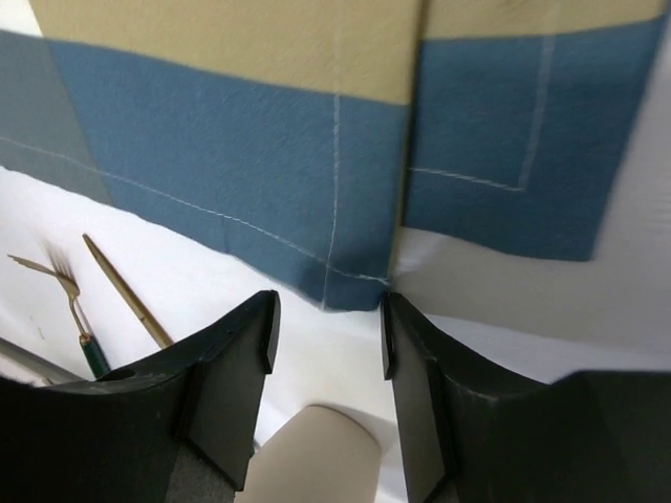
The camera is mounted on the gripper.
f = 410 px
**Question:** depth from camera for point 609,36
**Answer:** Somewhere near 78 mm.

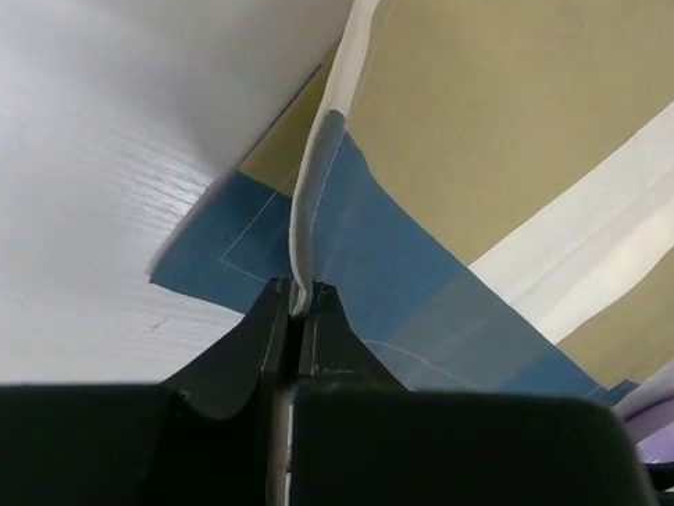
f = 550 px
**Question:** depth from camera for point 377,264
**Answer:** Somewhere near 255 mm.

